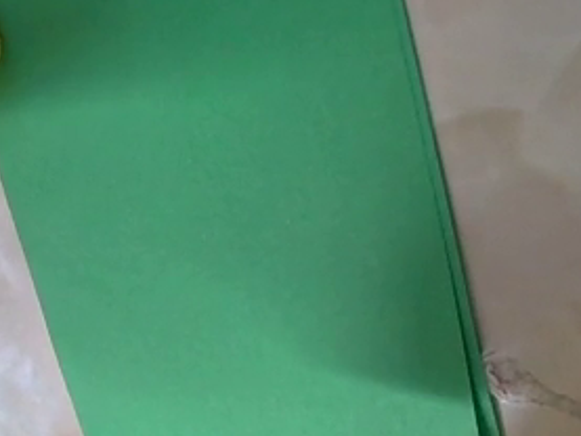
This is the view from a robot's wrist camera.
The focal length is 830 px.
Input: Is pixel <514, 68> farther from the camera than pixel <181, 342>, or is it the other way around?
Output: It's pixel <181, 342>.
Input: which one is more distant pixel <361, 380> or pixel <571, 206>
Output: Pixel <361, 380> lies farther out.
Input: distance pixel <514, 68> and pixel <445, 369>
Give it in mm.
Output: Approximately 38 mm.
Input: How far from the camera would you say pixel <399, 84> is, in mm?
Output: Somewhere near 81 mm.
Input: What is the distance between the camera and pixel <445, 369>, in mm?
Output: It's roughly 94 mm from the lens.
